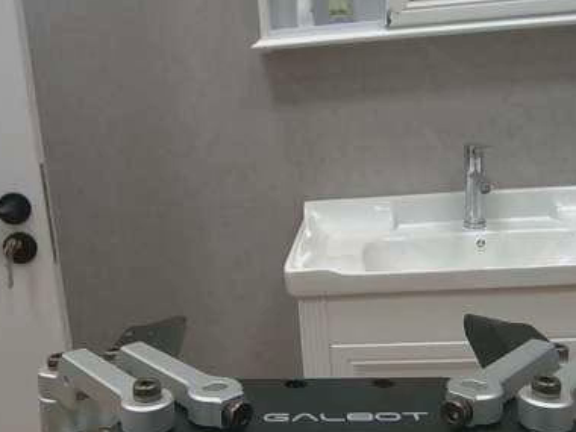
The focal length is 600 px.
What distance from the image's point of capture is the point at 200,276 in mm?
1528

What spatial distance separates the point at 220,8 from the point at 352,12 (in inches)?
12.25

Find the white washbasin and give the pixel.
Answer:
(338,258)

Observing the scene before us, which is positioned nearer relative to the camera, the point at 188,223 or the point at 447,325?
the point at 447,325

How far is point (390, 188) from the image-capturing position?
1.430 meters

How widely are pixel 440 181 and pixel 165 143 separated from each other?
673 millimetres

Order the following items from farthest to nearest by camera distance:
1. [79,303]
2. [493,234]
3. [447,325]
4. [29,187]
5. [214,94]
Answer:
[79,303], [214,94], [493,234], [447,325], [29,187]

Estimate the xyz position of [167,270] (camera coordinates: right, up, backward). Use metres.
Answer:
(-0.308, -0.138, -1.533)

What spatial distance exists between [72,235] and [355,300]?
85.1cm

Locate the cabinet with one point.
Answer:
[429, 25]

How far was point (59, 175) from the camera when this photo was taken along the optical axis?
4.669ft

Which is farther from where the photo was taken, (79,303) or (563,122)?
(79,303)

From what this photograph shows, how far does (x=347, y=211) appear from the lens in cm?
142.1

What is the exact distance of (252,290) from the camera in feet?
4.991

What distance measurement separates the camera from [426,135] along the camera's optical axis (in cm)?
139.5

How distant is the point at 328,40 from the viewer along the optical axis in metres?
1.267

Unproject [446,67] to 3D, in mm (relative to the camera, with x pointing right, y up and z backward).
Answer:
(366, 345, -1357)

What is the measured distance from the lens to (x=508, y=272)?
38.35 inches

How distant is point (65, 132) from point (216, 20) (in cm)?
47.2
